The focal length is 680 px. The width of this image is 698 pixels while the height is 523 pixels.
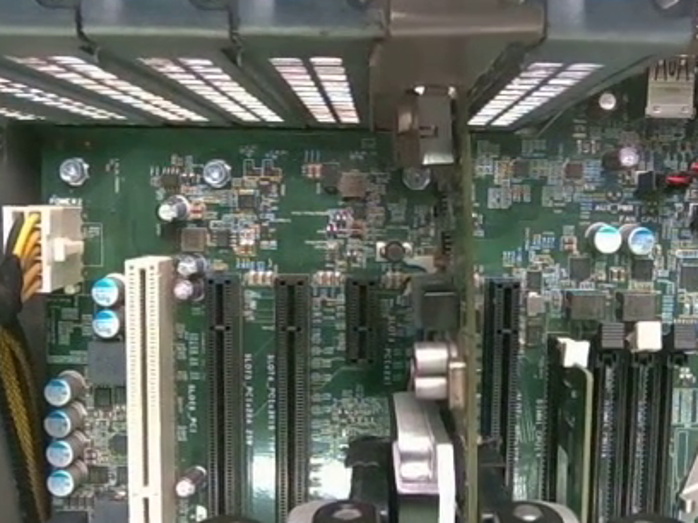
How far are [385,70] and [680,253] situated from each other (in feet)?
0.429

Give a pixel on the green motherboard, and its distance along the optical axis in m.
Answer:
[313, 202], 0.200 m

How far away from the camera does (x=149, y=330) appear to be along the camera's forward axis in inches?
7.64

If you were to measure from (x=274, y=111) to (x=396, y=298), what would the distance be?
0.067 metres

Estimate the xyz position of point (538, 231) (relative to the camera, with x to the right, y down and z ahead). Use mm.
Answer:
(56, -9, 197)

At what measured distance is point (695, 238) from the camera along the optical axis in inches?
7.65

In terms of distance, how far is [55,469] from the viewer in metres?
0.205

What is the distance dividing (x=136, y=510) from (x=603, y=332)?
0.464ft

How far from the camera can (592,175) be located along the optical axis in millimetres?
195

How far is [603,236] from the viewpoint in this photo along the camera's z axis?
0.624 ft

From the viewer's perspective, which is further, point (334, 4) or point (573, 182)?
point (573, 182)

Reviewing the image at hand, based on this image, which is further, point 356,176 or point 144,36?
point 356,176

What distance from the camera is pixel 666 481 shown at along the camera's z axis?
0.653 ft

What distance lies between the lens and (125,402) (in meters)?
0.208

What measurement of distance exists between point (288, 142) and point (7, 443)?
0.391 feet

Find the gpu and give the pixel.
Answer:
(464,347)

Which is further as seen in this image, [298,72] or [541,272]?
[541,272]

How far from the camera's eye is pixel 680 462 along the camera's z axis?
0.654 feet

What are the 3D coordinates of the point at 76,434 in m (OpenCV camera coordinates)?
(-0.081, 0.052, 0.207)
